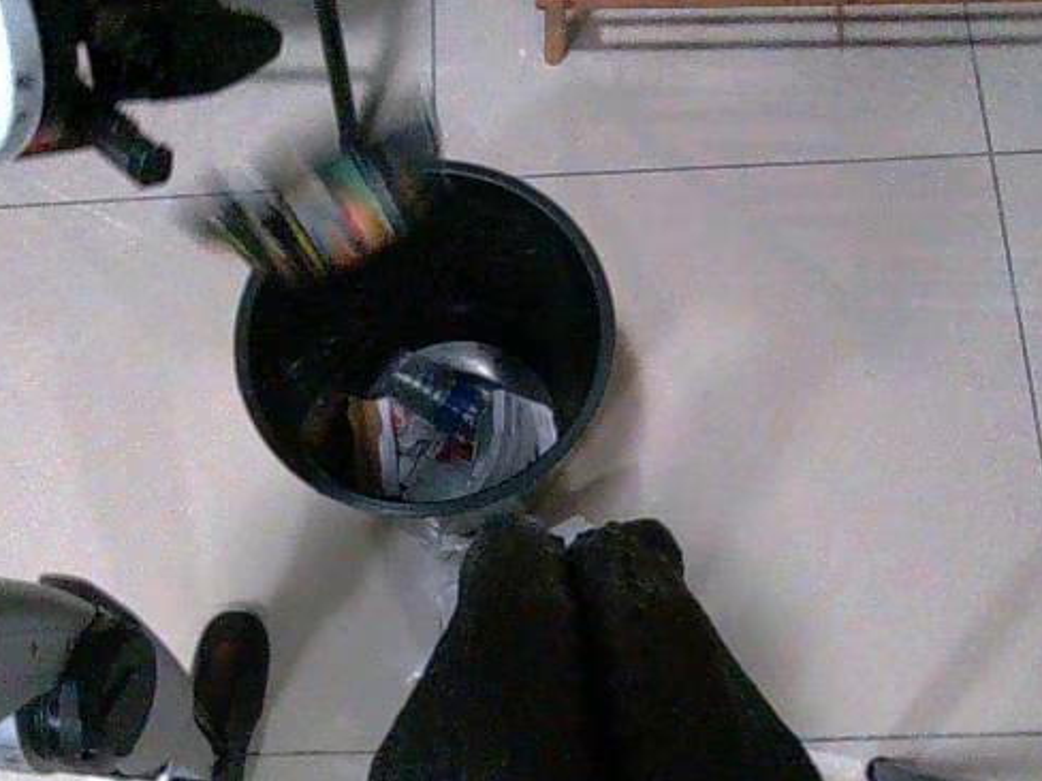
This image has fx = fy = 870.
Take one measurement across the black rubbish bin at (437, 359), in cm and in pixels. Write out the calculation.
Real span ≈ 25.1 cm
Endpoints: (276, 456), (599, 263)
Span in pixels = √((599 - 276)² + (456 - 263)²) = 376 px
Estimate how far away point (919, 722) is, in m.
0.726
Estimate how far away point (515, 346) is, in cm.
77.5
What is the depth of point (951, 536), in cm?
75.7
